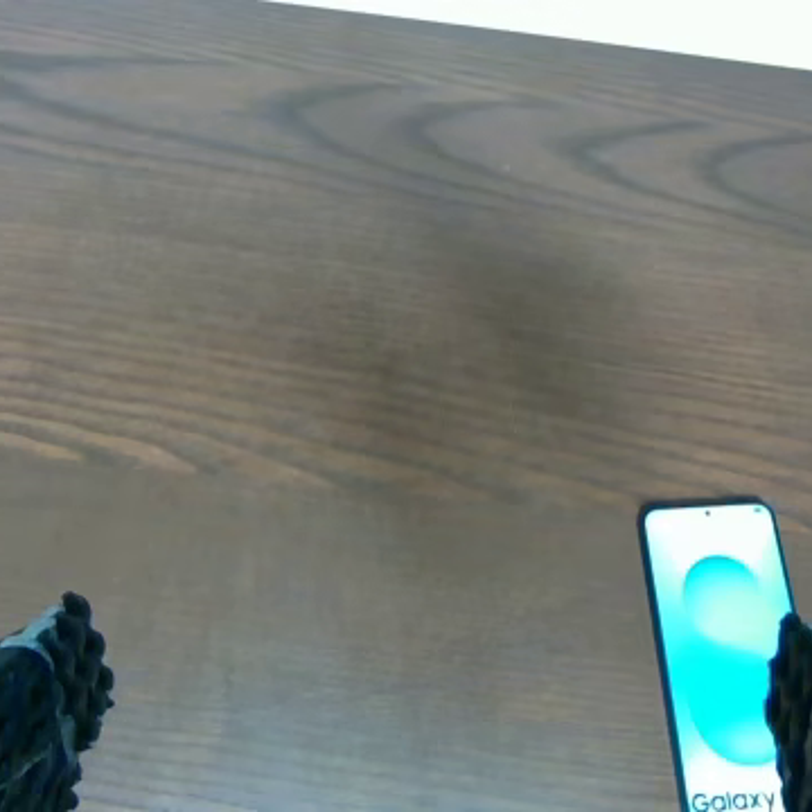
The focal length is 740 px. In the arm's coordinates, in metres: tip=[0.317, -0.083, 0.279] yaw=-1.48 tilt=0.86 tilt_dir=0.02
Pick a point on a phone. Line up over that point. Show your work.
Phone: at (720, 598)
Going straight down, the gripper lands at: (386, 705)
Error right in the image ~ 0.173 m
Error up in the image ~ 0.055 m
Image right, in the arm's axes = (cos(yaw), sin(yaw)) = (cos(-1.48), sin(-1.48)) = (0.091, -0.996)
Image up, in the arm's axes = (-sin(yaw), cos(yaw)) = (0.996, 0.091)
Move = error right * image right + error up * image up = 0.173 * (0.091, -0.996) + 0.055 * (0.996, 0.091) = (0.071, -0.167) m
New position = tip + move = (0.317, -0.083) + (0.071, -0.167) = (0.388, -0.250) m
Distance to move = sqrt(0.071**2 + (-0.167)**2) = 0.181 m
Lined up before the move (within 0.02 m)? 0.181 >= 0.02, so no
